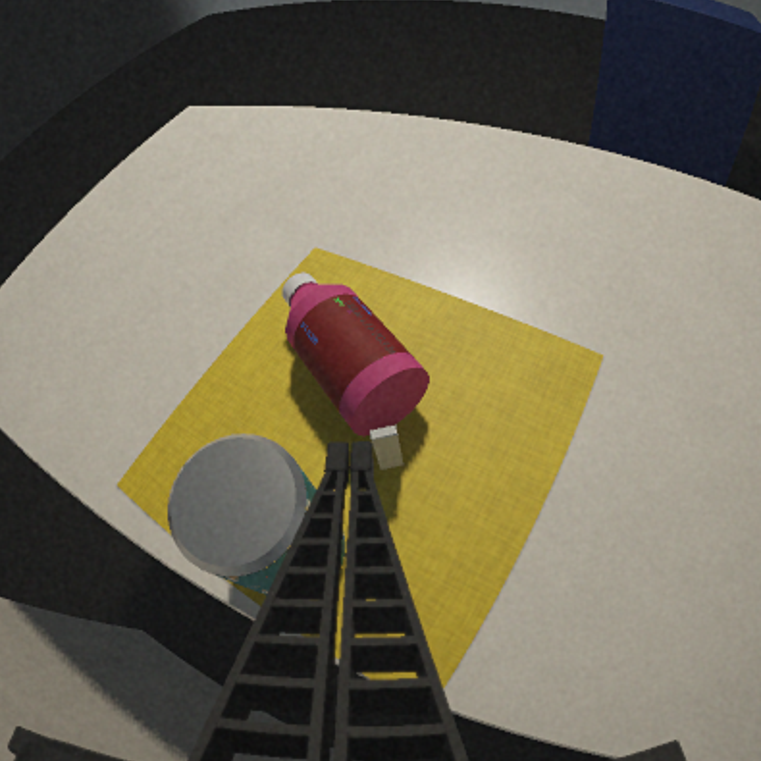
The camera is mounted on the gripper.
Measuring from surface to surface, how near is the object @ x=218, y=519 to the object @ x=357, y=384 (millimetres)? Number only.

49

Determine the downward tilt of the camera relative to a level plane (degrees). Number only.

58

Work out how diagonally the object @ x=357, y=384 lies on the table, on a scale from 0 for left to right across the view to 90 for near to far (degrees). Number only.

56

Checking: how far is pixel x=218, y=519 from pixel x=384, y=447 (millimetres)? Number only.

122

